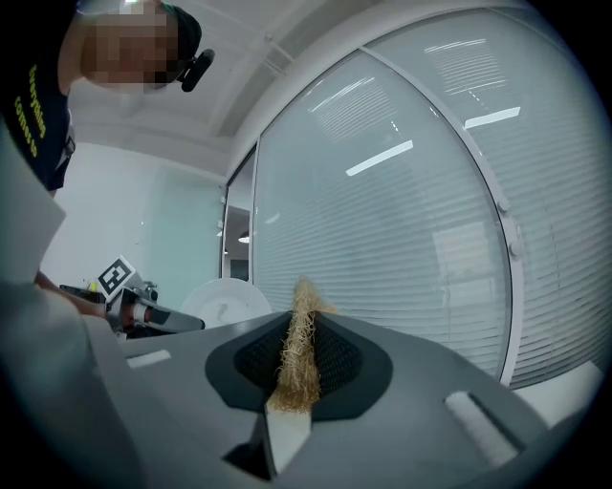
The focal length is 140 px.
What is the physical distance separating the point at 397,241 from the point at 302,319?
0.36m

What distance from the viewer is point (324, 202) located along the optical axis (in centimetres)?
53.7

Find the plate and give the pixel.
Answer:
[228,301]

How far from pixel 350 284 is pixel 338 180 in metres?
0.36

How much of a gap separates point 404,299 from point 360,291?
0.418ft

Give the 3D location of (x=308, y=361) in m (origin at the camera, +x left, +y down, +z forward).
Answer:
(-0.002, 0.087, 0.087)

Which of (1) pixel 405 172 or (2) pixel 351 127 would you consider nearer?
(1) pixel 405 172

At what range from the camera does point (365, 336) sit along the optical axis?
0.209 ft

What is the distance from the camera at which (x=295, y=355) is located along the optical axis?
0.08 metres

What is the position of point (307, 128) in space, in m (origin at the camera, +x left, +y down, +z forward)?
(-0.008, -0.619, 0.665)

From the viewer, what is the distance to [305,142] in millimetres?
658

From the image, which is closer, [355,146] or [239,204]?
[355,146]

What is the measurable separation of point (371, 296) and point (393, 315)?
81 millimetres

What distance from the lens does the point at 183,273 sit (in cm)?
118.4

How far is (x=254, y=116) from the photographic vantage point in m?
1.38

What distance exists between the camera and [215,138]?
176.5 centimetres

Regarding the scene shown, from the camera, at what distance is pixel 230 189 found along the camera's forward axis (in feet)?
5.56

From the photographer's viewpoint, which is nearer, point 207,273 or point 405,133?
point 405,133
